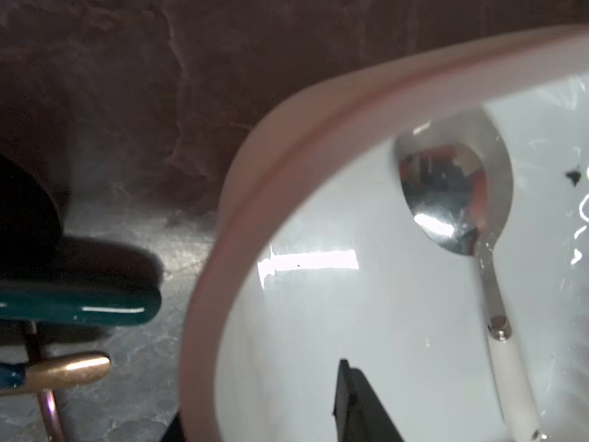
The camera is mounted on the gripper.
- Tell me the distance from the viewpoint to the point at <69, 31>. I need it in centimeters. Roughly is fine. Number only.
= 9
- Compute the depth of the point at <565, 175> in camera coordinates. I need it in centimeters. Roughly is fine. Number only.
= 14
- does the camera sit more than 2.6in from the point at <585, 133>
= yep
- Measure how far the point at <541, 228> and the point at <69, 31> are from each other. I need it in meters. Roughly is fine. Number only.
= 0.17
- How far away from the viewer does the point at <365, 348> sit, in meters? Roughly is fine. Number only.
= 0.16
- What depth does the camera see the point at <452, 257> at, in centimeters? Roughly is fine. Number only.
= 14
